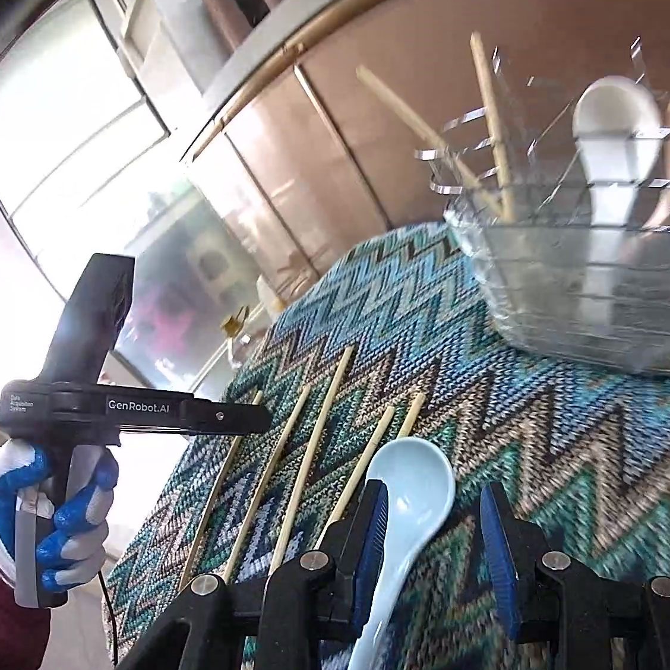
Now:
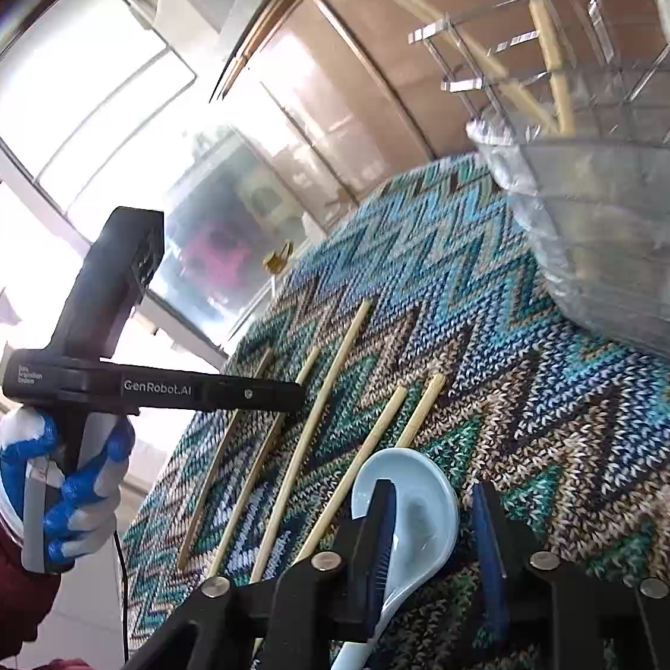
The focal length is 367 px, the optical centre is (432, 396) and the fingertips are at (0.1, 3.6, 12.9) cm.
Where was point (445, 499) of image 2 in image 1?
[445, 471]
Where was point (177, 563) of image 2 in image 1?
[179, 586]
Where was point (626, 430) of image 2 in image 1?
[562, 411]
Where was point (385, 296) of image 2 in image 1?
[364, 343]
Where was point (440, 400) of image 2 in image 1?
[422, 412]
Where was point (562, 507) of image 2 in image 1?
[525, 467]
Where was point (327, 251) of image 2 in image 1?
[305, 308]
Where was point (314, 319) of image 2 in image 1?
[300, 365]
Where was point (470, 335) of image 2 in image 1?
[440, 365]
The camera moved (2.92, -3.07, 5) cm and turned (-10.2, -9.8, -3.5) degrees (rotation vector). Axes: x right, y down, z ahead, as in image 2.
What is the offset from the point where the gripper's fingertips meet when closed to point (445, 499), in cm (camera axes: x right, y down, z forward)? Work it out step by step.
Same point in image 1: (445, 471)
Lens distortion: small
Corrected for the turn = (445, 471) rotated by (10.2, 9.8, 3.5) degrees = (505, 408)
Disparity in y = 408 - 499 = -91 px
Pixels from centre = 408 - 396 = 12 px
Depth = (focal length * move down - pixels from centre * move ahead) / disparity = (367 * (-3.07) - 12 * 5) / (-91) = (-1126.69 - 60) / (-91) = -1186.69 / (-91) = 13.0 cm
Right of the camera = (x - centre x) * depth / focal length = (445 - 432) * 13.0 / 367 = 0.5 cm
Down from the camera = (y - centre y) * depth / focal length = (499 - 396) * 13.0 / 367 = 3.6 cm
From the fingertips = (right, down, depth) - fingertips = (0.5, 3.6, 13.0) - (0.1, 3.6, 12.9) = (0.4, 0.0, 0.1) cm
If I closed now, would that point be between the fingertips? yes
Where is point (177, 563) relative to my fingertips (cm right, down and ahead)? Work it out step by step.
Same point in image 1: (179, 586)
Lens distortion: noticeable, but triangulation still works here
Corrected for the turn = (179, 586) rotated by (10.2, 9.8, 3.5) degrees = (268, 485)
Disparity in x = 268 - 177 = 91 px
Pixels from centre = 268 - 432 = -164 px
Depth = (focal length * move right - pixels from centre * move ahead) / disparity = (367 * 2.92 - (-164) * 5) / 91 = (1071.64 - (-820)) / 91 = 1891.64 / 91 = 20.8 cm
Right of the camera ~ -19.4 cm
Down from the camera ~ 12.7 cm
From the fingertips = (right, down, depth) - fingertips = (-19.4, 12.7, 20.8) - (0.1, 3.6, 12.9) = (-19.5, 9.1, 7.9) cm
If I closed now, would that point be between the fingertips? no
